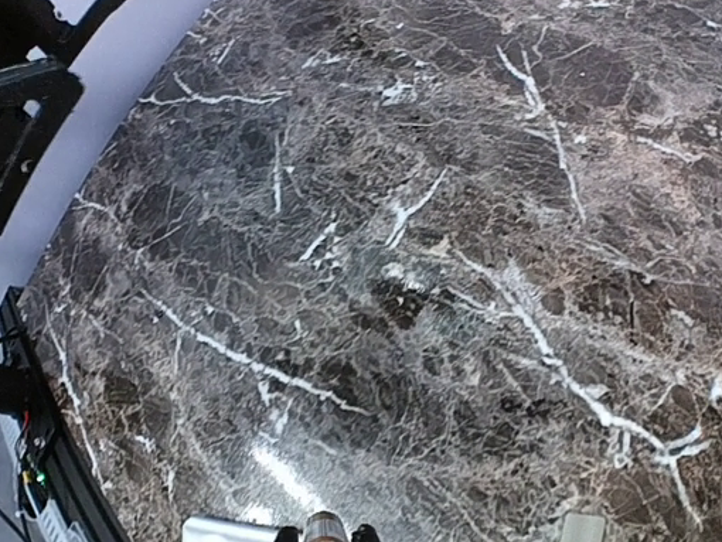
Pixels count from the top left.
sensor-to-point (x=548, y=344) distance (inches)	10.7
range to point (x=705, y=67) (inches)	10.8
true distance point (x=548, y=344) to point (x=432, y=365) (inches)	2.9
point (x=476, y=409) distance from viewpoint (inches)	10.9
point (x=425, y=48) depth (from camera) (inches)	15.4
point (x=129, y=210) z distance from camera (inches)	20.1
point (x=432, y=365) distance to camera (inches)	11.8
